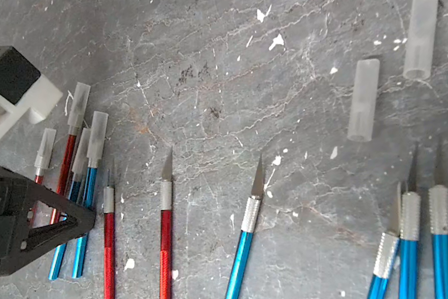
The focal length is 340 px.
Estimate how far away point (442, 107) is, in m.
0.17
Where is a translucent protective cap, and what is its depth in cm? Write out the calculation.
Pixel: (368, 67)
Opposite edges: (358, 141), (369, 59)
Apparent span = sqrt((369 - 358)^2 + (141 - 59)^2) = 83 px
Physical span: about 4.3 cm
Distance = focal length * physical span / apparent span = 340 * 4.3 / 83 = 17.6 cm
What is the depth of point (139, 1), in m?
0.31
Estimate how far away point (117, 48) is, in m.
0.32
